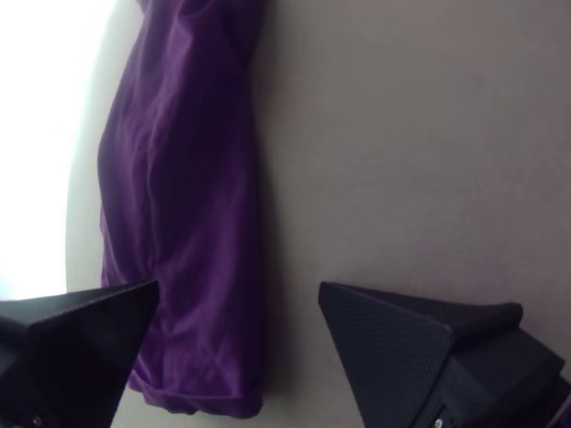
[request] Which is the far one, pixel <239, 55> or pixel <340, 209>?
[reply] Pixel <239, 55>.
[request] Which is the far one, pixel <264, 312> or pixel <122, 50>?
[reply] Pixel <122, 50>.
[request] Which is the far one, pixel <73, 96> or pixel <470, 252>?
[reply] Pixel <73, 96>.
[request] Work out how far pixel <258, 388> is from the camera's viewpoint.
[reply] Roughly 0.120 m.
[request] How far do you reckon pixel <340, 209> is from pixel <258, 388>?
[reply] Roughly 0.099 m.
